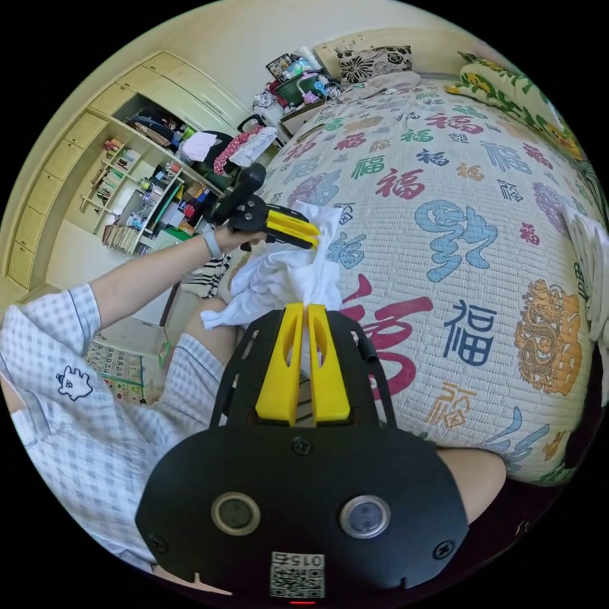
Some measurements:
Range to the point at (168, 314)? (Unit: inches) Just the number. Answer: 89.9
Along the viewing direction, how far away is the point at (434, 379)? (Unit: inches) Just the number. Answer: 7.4
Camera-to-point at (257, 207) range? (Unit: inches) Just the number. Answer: 10.2
